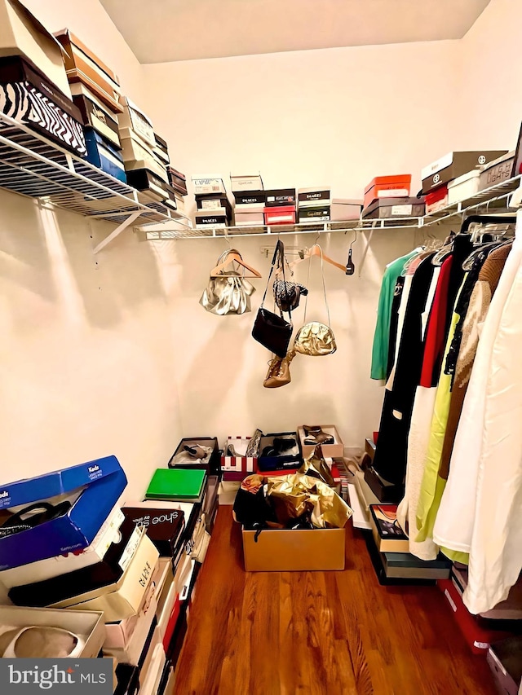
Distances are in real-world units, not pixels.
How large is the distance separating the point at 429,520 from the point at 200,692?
110 centimetres

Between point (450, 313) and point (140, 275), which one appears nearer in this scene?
point (450, 313)

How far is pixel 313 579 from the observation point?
1555 millimetres

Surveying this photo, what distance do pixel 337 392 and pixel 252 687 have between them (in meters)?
1.57

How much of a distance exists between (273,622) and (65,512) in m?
1.23

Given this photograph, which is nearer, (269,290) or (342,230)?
(342,230)

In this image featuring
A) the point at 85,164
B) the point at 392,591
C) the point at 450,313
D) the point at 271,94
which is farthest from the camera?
the point at 271,94

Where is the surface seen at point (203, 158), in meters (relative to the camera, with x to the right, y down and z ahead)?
(-0.36, -1.19, 1.88)

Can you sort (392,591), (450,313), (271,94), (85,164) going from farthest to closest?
1. (271,94)
2. (392,591)
3. (450,313)
4. (85,164)

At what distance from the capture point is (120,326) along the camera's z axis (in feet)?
4.88

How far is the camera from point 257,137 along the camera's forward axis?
184 centimetres

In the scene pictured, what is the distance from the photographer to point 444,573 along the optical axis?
1.44 metres

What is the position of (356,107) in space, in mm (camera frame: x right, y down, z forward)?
(567, -1435, 1778)

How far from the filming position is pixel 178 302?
6.91 feet

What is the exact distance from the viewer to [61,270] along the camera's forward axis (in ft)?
3.57

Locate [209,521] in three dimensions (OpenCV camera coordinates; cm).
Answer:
(-32, 108, 184)

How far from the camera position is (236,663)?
1229 mm

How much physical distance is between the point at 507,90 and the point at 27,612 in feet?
8.59

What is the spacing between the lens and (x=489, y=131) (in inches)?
59.5

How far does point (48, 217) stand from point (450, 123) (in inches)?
86.0

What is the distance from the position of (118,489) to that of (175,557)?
2.21 ft

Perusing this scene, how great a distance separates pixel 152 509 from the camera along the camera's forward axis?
4.52 ft

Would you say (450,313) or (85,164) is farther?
(450,313)
